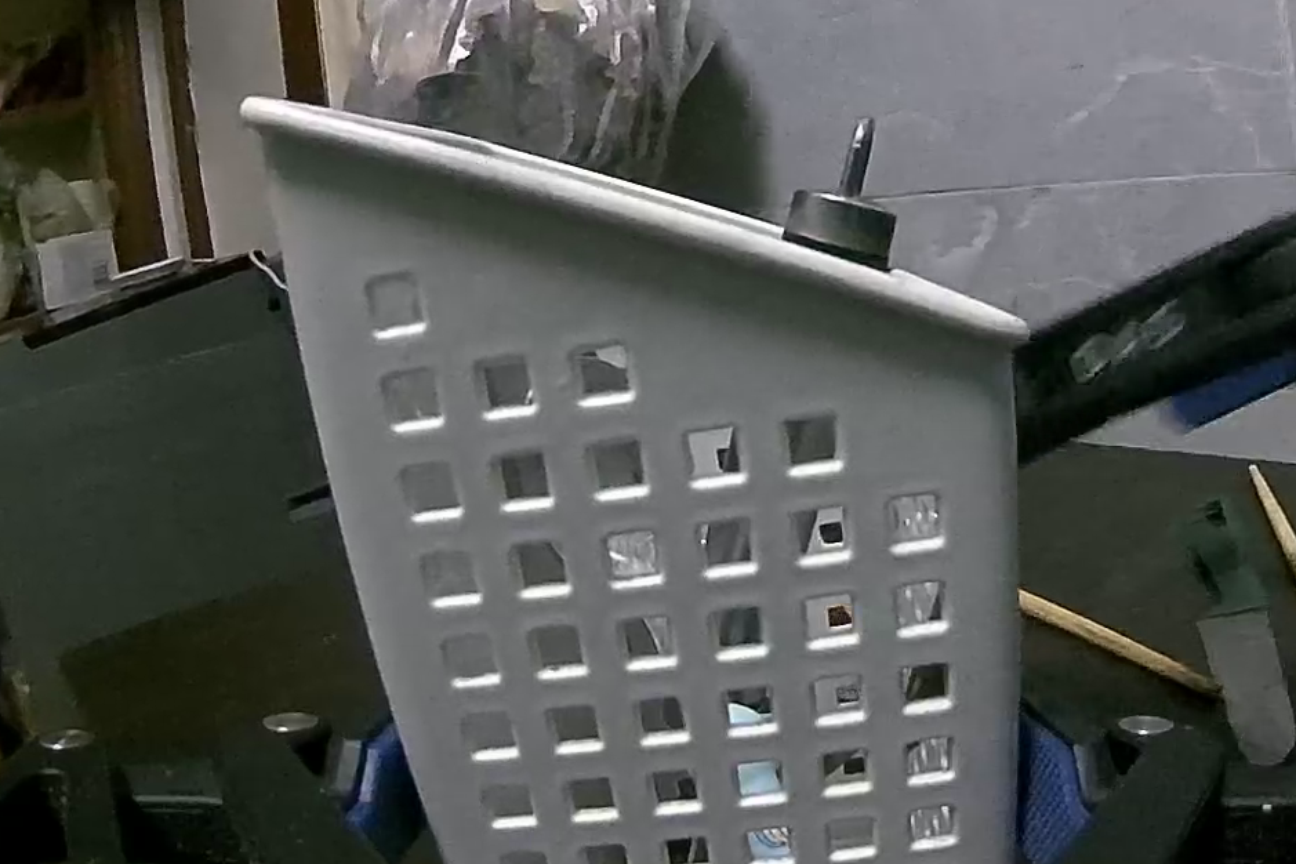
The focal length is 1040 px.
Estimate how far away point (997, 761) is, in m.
0.106
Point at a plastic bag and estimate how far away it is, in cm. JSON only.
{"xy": [536, 18], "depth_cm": 51.3}
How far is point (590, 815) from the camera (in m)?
0.107
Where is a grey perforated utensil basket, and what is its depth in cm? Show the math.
Pixel: (674, 485)
Endpoints: (346, 543), (1013, 523)
Span in pixels = √((1013 − 346)² + (543 − 523)²) = 667 px
Physical span ≈ 6.8 cm
Depth = focal length × physical span / span in pixels = 1040 × 6.8 / 667 = 10.6 cm
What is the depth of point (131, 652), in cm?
41.1
